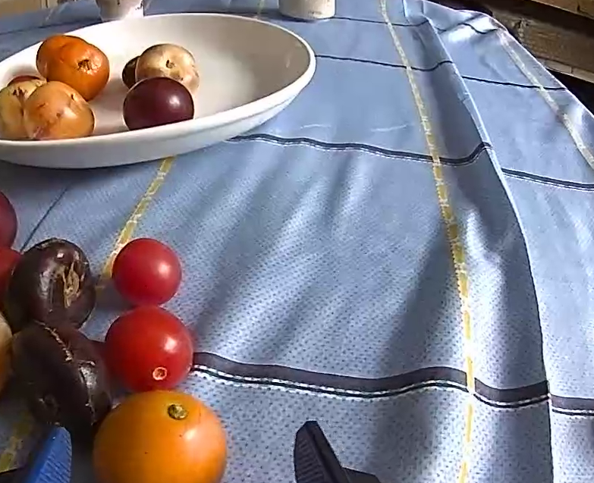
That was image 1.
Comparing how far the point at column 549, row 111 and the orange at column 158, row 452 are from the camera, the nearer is the orange at column 158, row 452.
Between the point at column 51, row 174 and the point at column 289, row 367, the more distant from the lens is the point at column 51, row 174.
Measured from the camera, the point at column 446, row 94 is 34.8 centimeters away.
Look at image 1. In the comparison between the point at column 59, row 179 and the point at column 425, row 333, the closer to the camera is the point at column 425, row 333.
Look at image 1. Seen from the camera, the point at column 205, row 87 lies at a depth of 33.1 centimeters.
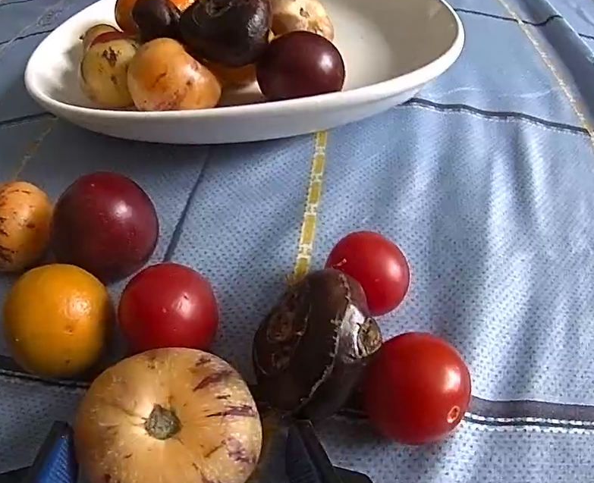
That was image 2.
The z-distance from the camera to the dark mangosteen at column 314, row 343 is 11.2 centimeters.
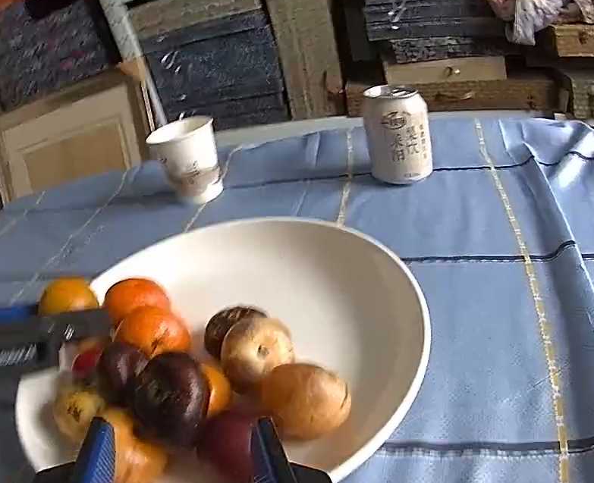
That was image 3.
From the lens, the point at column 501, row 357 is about 25.8 centimeters away.
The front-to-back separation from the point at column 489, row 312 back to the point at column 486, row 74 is 88.2 centimeters.
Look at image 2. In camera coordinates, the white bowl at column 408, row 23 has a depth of 27.1 centimeters.
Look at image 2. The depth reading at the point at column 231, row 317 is 15.1 centimeters.
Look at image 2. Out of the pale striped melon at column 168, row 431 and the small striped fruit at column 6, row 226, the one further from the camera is the small striped fruit.
